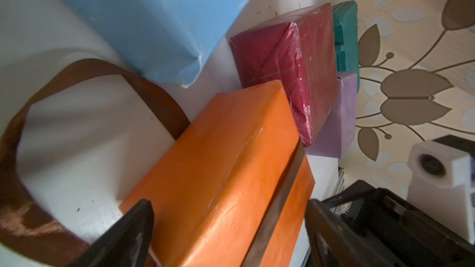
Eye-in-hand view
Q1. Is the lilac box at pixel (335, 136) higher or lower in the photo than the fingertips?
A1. higher

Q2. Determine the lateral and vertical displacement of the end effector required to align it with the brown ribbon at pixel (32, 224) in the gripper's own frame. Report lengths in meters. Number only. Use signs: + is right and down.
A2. [-0.109, 0.010]

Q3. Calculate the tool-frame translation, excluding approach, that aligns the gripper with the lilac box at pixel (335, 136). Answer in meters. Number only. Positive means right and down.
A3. [0.177, 0.086]

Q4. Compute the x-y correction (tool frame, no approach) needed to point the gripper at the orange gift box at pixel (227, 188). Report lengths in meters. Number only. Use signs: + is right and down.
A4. [-0.001, -0.007]

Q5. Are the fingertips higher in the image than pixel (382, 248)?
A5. yes

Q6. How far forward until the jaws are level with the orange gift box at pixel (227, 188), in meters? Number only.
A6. 0.007

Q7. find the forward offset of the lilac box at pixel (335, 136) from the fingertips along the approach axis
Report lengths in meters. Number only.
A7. 0.183

